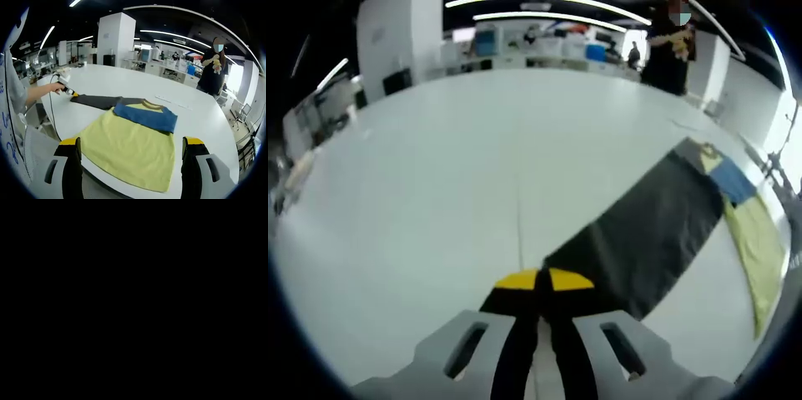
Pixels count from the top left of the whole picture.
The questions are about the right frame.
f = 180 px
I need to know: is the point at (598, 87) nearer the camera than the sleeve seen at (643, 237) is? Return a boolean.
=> false
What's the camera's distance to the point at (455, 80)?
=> 55.6 cm
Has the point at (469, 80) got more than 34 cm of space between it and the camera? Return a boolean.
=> true
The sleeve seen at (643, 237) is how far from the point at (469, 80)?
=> 71.0 cm
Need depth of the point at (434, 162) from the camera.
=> 19.5 cm
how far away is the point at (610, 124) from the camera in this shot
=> 29.0 cm
